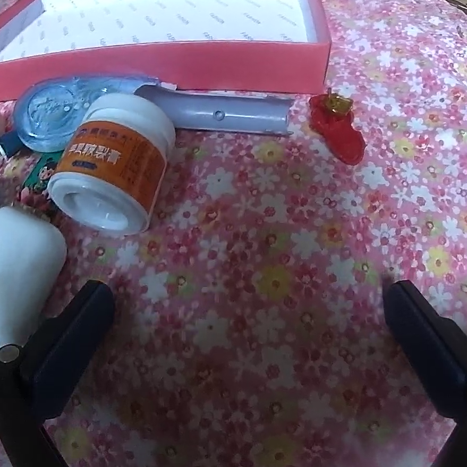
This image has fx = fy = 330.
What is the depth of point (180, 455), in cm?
7.5
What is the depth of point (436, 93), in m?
0.16
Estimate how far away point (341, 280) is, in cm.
11.2
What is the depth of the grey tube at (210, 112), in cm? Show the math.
Physical size ~ 1.8 cm
Opposite edges: (209, 131), (213, 94)
Size in pixels = sqrt((213 - 209)**2 + (131 - 94)**2) = 37 px
Distance = focal length * physical size / size in pixels = 330 * 1.8 / 37 = 16.1 cm
